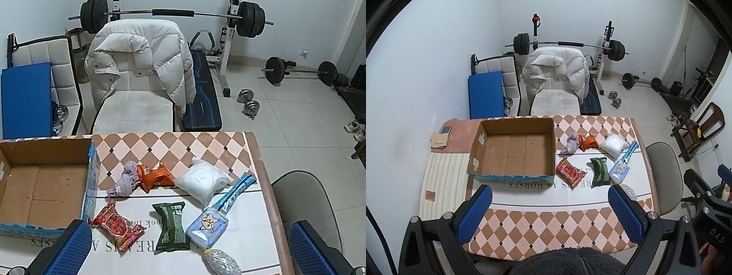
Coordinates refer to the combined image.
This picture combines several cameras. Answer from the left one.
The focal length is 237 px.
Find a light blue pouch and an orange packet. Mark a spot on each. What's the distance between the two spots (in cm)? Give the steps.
Light blue pouch: at (207, 225), depth ≈ 55.5 cm
Orange packet: at (156, 177), depth ≈ 61.0 cm
Difference in the image plane ≈ 17.3 cm
Depth difference = 61.0 - 55.5 = 5.5 cm
Straight-line distance = sqrt(difference in the image plane^2 + depth difference^2) = sqrt(17.3^2 + 5.5^2) = 18.2 cm
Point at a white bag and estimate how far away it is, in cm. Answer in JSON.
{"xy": [202, 181], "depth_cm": 60.3}
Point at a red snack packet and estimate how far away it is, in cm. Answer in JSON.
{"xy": [117, 225], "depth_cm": 52.3}
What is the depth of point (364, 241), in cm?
126.7
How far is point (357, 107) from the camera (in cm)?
216.8
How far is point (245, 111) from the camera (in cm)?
190.8
